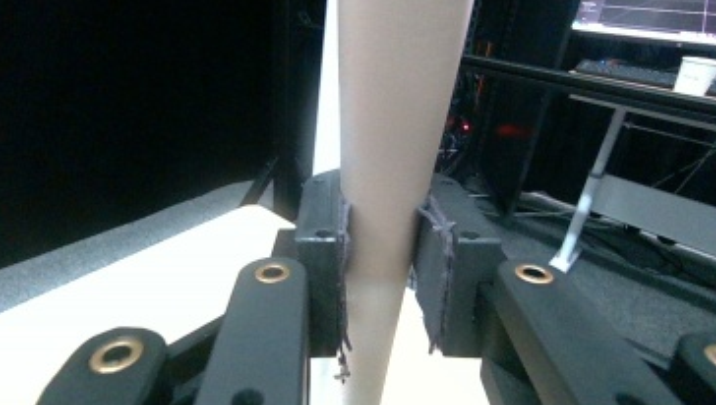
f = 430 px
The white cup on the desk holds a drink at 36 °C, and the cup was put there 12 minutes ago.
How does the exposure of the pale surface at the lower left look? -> Overexposed, almost pure white
what depth is the surface at x=473, y=156 at -> Close to 2.05 m.
Which is the more distant of the point near x=382, y=138 and the surface at x=12, y=246? -> The surface at x=12, y=246 is further away.
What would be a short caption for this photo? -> Robot gripper at work near a desk
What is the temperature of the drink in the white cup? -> 36 °C
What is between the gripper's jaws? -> A smooth, pale, upright pole-like object
